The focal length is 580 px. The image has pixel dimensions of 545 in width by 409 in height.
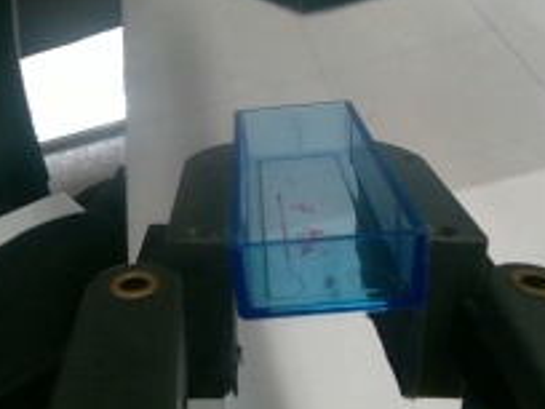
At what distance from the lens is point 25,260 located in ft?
0.87

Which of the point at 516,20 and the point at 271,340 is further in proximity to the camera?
the point at 516,20

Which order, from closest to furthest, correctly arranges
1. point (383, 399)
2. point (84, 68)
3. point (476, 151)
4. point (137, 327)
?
point (137, 327) < point (383, 399) < point (476, 151) < point (84, 68)

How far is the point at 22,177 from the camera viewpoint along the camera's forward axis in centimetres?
47.4

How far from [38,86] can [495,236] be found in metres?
1.43

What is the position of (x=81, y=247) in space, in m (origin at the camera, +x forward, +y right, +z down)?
(0.264, -0.088, 0.019)

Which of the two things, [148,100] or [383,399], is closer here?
[383,399]

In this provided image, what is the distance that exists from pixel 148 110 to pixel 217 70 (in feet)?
0.15

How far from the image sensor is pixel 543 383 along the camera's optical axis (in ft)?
0.19

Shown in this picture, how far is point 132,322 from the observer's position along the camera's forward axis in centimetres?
6.5

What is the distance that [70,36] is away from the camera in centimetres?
119.4

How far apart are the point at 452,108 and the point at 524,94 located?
0.03 metres

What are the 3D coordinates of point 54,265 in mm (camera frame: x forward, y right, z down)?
(259, -98, 27)

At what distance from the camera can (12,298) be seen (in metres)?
0.25

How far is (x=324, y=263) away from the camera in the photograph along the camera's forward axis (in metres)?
0.08

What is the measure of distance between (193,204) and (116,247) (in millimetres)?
182

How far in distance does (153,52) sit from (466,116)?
0.18 metres

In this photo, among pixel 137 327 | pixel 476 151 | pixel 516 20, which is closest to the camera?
pixel 137 327

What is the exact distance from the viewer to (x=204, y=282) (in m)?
0.08

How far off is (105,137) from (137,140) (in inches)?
41.02

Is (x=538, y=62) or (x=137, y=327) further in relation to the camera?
(x=538, y=62)

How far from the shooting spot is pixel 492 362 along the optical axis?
7.2 centimetres

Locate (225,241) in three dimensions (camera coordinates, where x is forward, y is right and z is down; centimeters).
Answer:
(7.8, -0.6, 0.5)
